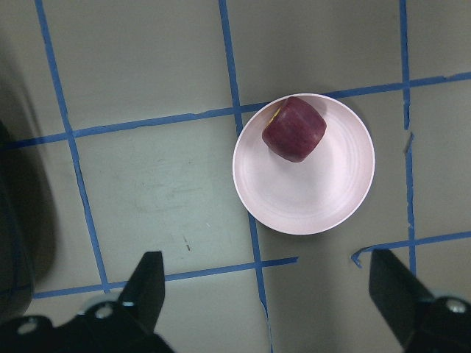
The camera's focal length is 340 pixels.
* **the apple width estimate (cm):** 6
* **farther from camera (the apple vs the plate):** plate
